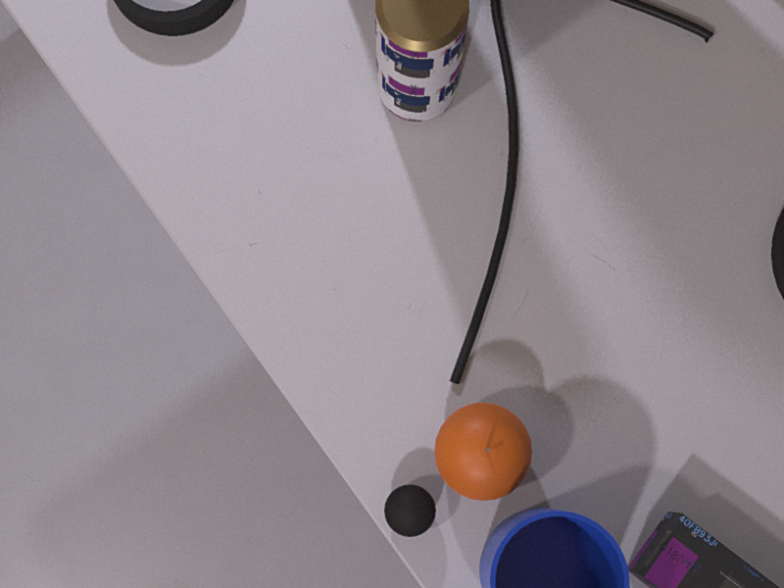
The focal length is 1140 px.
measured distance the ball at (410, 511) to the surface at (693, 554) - 171 millimetres
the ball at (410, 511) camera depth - 690 millimetres
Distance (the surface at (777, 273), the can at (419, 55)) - 280 millimetres
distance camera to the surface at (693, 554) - 682 millimetres
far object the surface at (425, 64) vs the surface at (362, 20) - the surface at (362, 20)
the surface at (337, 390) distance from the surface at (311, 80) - 209 millimetres
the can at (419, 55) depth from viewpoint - 641 millimetres
